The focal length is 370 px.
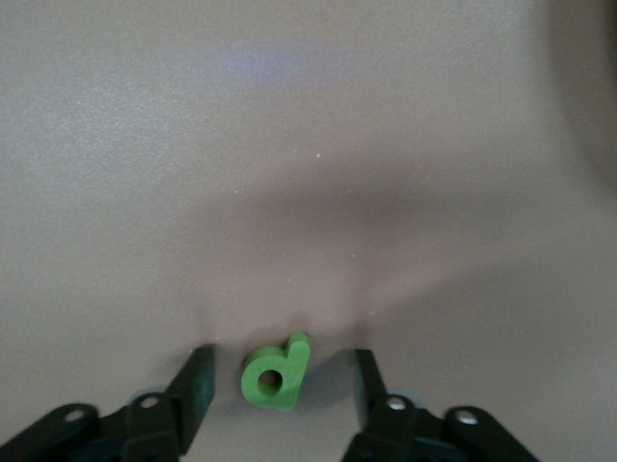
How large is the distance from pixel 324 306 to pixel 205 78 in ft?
0.326

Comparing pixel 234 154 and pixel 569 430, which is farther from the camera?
pixel 569 430

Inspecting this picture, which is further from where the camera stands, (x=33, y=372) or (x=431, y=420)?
(x=33, y=372)

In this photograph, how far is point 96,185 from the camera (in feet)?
0.463

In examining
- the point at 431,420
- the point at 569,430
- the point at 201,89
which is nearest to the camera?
the point at 431,420

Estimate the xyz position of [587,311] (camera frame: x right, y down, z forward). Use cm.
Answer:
(12.0, 3.4, 16.0)

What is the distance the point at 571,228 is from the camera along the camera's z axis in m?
0.153

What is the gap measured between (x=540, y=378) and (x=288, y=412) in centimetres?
11.3

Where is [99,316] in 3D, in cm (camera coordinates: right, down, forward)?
(-8.6, 3.4, 15.0)

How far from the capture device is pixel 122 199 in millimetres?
143

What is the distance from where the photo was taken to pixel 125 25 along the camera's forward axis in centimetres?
13.2

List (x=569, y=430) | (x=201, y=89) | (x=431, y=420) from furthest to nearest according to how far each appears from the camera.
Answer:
(x=569, y=430), (x=201, y=89), (x=431, y=420)

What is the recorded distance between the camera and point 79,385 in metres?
0.155

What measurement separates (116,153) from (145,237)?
0.033m

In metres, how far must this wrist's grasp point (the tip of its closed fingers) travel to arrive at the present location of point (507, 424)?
0.104

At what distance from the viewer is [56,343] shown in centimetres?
15.1

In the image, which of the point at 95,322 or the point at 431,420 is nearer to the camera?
the point at 431,420

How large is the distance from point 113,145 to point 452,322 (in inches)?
6.03

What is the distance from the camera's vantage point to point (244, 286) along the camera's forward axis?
151mm

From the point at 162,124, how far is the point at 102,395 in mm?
115

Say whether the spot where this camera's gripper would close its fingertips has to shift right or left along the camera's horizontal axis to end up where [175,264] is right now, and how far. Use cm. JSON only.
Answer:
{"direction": "left", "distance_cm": 4.3}

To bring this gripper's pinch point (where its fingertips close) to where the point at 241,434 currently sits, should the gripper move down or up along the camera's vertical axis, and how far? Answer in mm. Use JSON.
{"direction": "down", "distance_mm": 29}

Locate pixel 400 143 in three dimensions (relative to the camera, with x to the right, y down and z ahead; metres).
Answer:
(0.035, -0.034, 0.144)

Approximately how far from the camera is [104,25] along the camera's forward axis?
132 millimetres

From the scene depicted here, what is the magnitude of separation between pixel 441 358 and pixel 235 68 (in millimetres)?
144

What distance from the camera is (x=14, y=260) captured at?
14.4 centimetres

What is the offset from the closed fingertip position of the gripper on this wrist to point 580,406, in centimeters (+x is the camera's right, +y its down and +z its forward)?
(13.4, 2.0, 0.4)
